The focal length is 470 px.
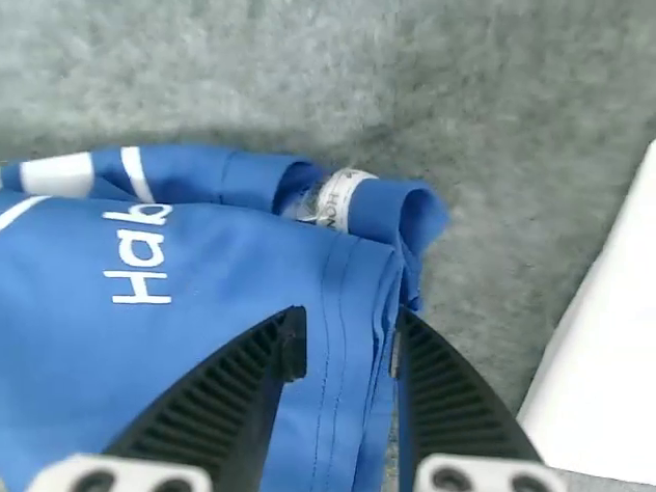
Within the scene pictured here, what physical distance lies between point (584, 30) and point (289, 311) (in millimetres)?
134

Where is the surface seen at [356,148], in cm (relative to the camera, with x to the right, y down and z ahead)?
(1.0, -3.5, 16.9)

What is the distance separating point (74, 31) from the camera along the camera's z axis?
0.525ft

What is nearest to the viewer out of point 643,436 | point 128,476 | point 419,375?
point 128,476

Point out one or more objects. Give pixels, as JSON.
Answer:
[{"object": "blue shirt", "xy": [154, 350]}]

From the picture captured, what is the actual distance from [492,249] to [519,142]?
0.135ft

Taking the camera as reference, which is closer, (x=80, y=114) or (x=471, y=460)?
(x=471, y=460)

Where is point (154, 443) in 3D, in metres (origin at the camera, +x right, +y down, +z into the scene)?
(-0.030, 0.035, 0.083)

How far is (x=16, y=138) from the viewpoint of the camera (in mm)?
173

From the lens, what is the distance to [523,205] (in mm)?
174

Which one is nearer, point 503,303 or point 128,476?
point 128,476

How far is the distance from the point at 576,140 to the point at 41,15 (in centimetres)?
19.0

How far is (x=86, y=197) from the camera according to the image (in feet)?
0.532

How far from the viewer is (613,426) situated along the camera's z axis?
18.4cm

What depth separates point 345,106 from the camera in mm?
165

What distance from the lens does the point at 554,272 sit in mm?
182

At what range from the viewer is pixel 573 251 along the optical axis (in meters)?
0.179
